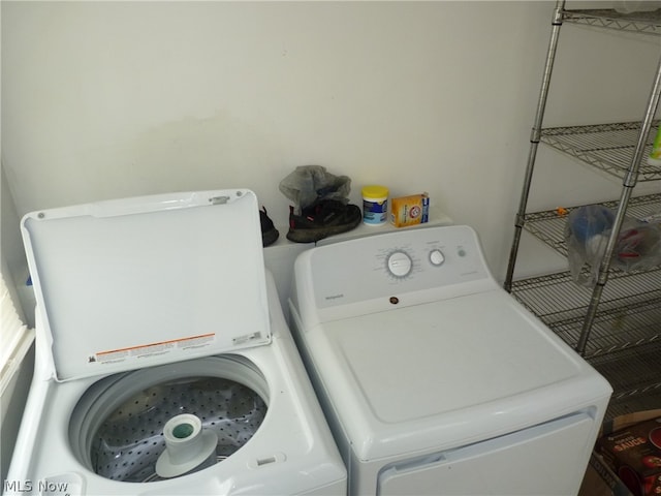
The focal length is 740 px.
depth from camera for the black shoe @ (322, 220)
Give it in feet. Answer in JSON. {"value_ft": 7.1}
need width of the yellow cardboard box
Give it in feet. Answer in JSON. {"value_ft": 0.4}
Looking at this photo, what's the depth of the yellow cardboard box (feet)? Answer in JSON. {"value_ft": 7.3}
